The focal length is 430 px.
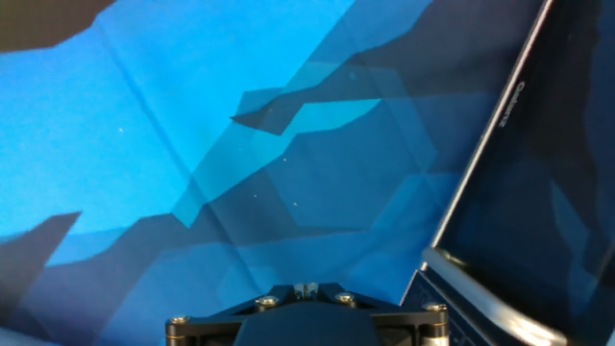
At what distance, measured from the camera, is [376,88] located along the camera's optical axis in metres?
0.445

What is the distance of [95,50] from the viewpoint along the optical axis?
411mm

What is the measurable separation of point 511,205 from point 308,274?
0.214m

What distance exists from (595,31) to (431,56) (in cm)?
14.8

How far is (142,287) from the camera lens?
44.8 centimetres

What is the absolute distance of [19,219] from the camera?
0.425 meters

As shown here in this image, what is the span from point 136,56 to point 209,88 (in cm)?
7.2

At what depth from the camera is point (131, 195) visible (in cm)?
43.4

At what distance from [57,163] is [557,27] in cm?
48.1

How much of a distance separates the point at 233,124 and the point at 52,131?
17.1 cm

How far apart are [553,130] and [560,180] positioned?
4.9cm

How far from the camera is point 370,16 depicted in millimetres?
434

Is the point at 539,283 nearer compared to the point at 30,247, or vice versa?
the point at 539,283

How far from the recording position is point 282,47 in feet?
1.409

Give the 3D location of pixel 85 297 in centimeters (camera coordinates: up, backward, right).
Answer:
(-12.0, -44.3, -23.0)

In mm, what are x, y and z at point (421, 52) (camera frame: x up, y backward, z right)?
(129, -444, 112)

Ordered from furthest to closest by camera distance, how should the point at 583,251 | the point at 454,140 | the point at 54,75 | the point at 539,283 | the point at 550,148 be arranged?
the point at 454,140 > the point at 54,75 > the point at 550,148 > the point at 539,283 > the point at 583,251

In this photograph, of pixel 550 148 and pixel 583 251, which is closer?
pixel 583 251

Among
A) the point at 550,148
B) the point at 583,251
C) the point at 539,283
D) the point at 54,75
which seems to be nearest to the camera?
the point at 583,251

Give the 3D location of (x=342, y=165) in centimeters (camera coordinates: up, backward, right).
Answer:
(1.4, -45.2, 3.3)

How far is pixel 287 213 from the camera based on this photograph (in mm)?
453

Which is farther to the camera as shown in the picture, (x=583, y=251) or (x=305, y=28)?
(x=305, y=28)

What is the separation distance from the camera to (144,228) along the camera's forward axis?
44.0 cm
